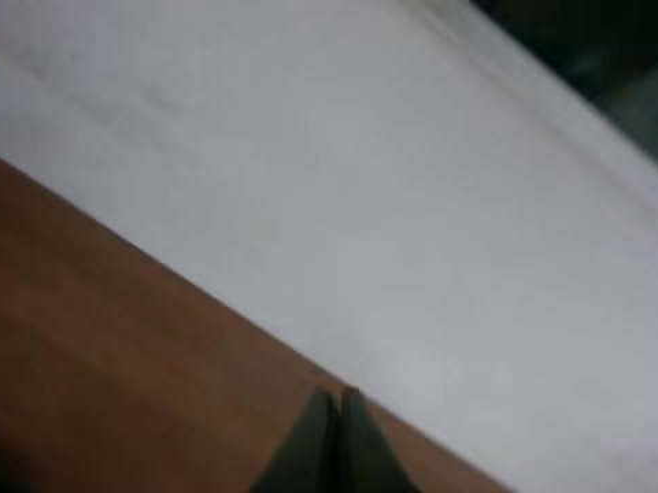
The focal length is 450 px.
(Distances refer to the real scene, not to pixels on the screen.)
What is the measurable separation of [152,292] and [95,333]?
79 millimetres

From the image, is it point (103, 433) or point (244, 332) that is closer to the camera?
point (103, 433)

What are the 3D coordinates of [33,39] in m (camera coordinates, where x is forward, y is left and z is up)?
(0.408, 0.273, 0.192)

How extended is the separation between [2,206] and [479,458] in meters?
0.626

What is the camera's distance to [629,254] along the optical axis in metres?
0.395

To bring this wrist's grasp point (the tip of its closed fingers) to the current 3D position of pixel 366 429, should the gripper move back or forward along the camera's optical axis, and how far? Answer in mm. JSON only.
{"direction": "back", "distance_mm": 23}

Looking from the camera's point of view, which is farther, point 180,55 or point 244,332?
point 244,332

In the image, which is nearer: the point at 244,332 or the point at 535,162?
the point at 535,162

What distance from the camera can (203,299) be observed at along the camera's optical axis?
51.1cm

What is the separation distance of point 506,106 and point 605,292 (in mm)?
208

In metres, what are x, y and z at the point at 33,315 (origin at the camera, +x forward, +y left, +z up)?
(0.389, 0.259, -0.061)

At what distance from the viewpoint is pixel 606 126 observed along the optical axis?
1.169 feet

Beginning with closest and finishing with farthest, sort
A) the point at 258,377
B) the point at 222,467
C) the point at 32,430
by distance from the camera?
the point at 32,430 → the point at 222,467 → the point at 258,377

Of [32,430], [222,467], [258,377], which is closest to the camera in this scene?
[32,430]

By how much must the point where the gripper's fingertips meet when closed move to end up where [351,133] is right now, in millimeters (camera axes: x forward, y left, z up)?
(299, -20, 135)

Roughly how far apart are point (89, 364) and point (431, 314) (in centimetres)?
33.0

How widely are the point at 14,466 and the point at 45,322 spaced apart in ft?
0.400

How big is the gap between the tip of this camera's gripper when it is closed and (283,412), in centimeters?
40.1

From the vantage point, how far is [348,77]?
370 millimetres

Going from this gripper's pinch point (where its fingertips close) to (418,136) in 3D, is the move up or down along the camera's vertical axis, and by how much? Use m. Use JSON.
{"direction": "up", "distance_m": 0.130}

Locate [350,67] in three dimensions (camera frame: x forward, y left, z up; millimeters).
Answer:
(366, -18, 148)

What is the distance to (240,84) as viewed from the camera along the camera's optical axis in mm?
391

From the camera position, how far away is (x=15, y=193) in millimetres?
465

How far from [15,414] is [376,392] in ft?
1.210

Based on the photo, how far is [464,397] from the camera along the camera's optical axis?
52.5 centimetres

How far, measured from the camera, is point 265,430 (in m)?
0.441

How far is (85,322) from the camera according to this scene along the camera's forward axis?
16.22 inches
